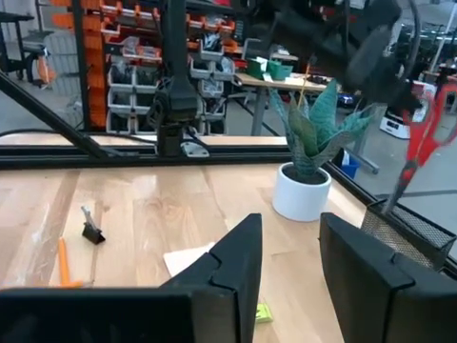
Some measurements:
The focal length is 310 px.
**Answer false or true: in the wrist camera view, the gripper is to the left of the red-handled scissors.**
true

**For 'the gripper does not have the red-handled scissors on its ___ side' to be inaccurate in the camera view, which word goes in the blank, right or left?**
right

